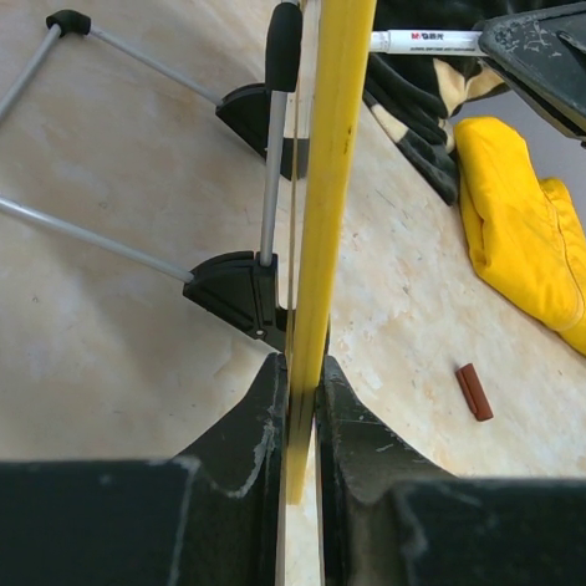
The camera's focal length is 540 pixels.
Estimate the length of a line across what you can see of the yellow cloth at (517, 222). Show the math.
Actual size ≈ 29.5 cm
Edge pixels: (467, 120), (580, 351)
Size in pixels = √((580 - 467)² + (351 - 120)²) = 257 px
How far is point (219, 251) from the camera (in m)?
0.283
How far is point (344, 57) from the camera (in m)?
0.070
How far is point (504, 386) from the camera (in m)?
0.437
